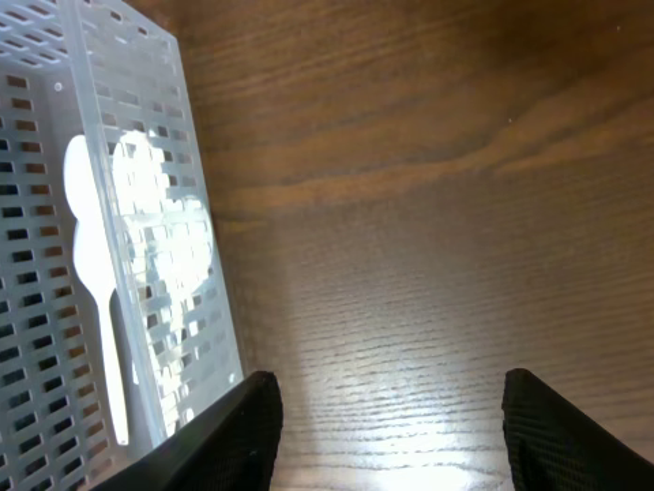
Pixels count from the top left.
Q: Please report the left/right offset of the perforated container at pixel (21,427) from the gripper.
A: left 212 millimetres
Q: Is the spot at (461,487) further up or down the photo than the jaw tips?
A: down
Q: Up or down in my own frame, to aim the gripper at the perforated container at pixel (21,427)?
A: down
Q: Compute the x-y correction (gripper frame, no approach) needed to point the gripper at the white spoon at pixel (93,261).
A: left 193 millimetres, then down 59 millimetres
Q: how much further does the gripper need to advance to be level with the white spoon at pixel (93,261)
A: ~185 millimetres
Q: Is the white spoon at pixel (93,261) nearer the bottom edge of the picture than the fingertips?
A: no
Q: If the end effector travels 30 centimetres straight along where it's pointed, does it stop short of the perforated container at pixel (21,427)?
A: no
